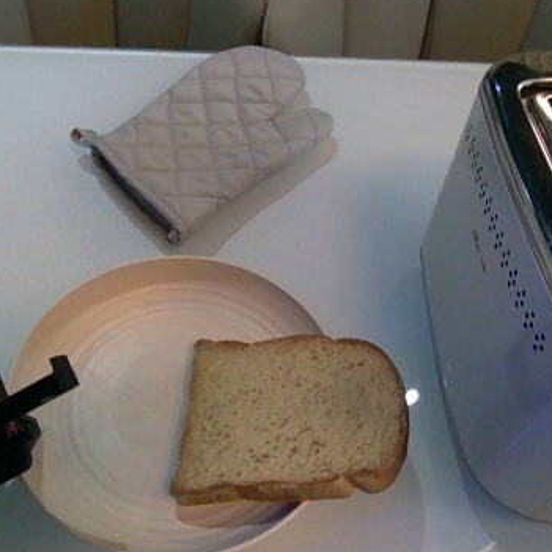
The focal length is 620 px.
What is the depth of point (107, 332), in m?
0.46
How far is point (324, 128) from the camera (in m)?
0.61
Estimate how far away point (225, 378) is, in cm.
42.0
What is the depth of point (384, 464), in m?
0.35
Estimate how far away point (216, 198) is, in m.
0.55
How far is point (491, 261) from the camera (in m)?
0.36
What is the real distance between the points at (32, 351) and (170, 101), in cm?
30.9
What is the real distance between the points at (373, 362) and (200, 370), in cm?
11.7
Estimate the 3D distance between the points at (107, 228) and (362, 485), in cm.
32.5
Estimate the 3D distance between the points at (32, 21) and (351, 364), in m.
0.80
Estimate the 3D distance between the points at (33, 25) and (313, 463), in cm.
83.3
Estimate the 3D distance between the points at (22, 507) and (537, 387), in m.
0.30
